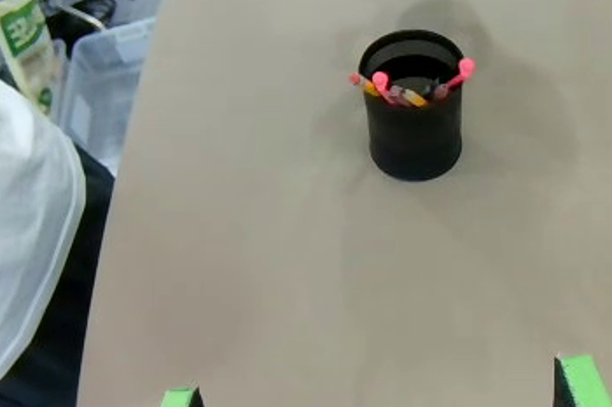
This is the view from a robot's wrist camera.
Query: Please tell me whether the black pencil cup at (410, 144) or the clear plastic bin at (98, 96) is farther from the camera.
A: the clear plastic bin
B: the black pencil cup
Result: A
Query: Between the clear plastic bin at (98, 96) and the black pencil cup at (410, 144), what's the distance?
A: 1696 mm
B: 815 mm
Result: A
